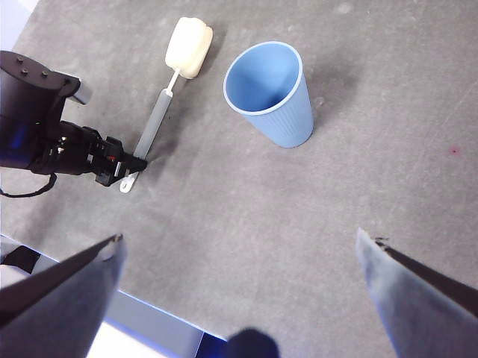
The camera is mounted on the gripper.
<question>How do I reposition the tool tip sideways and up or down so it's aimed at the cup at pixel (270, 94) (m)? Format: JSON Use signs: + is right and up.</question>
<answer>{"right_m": 0.032, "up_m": 0.020}</answer>
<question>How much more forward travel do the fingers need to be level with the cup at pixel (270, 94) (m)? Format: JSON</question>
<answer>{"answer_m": 0.300}</answer>
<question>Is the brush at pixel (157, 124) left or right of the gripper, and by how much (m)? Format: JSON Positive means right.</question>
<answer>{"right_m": -0.130}</answer>
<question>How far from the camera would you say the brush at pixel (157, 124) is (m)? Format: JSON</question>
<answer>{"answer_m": 0.502}</answer>
